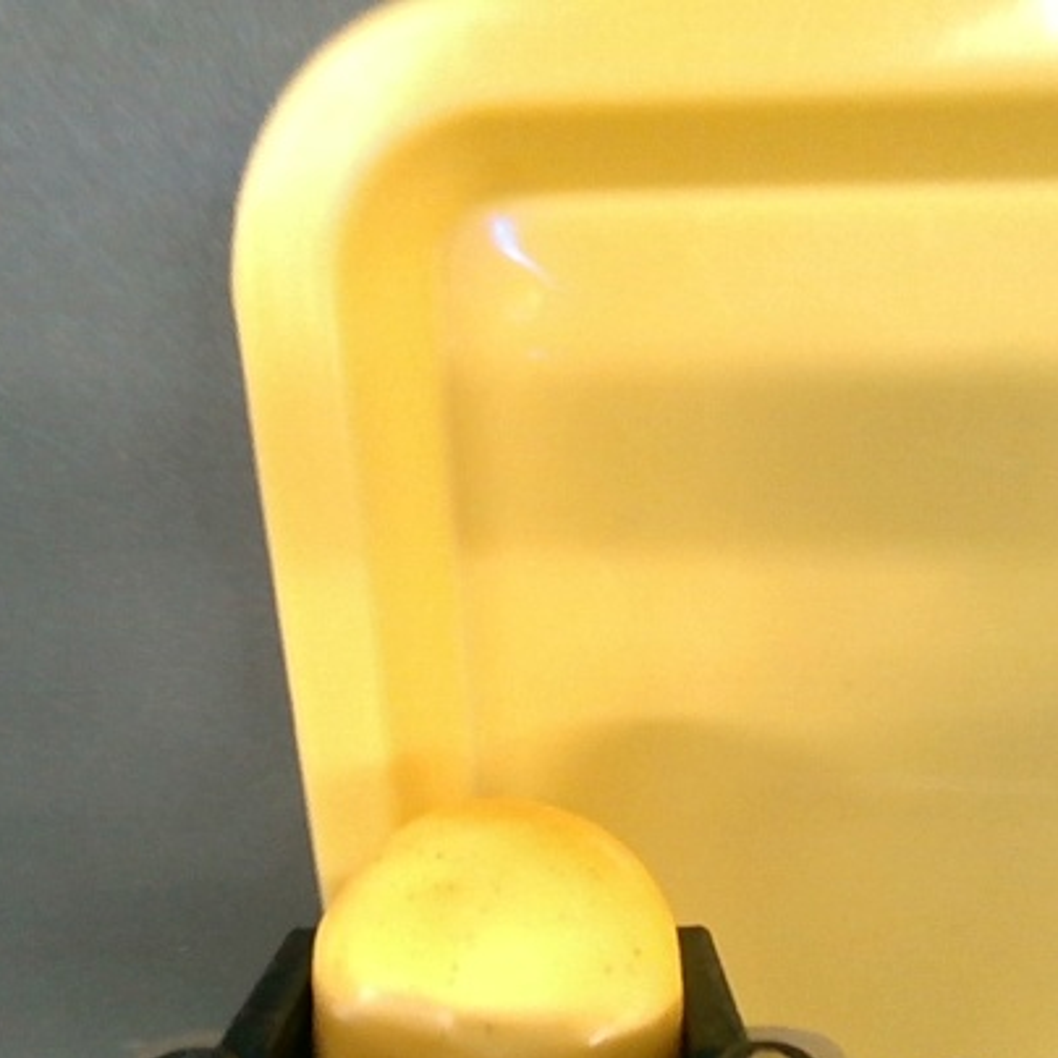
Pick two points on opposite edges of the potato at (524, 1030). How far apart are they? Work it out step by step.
Actual size ≈ 4.6 cm
Edge pixels: (315, 1030), (682, 1030)
Apparent size = 682 − 315 = 367 px
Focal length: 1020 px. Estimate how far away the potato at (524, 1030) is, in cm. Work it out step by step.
Depth = focal length × actual size / apparent size = 1020 × 4.6 / 367 = 12.8 cm
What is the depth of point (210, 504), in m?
0.173
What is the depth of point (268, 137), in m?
0.129
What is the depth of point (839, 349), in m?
0.164
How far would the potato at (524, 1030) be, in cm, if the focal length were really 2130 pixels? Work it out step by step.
Depth = focal length × actual size / apparent size = 2130 × 4.6 / 367 = 26.7 cm
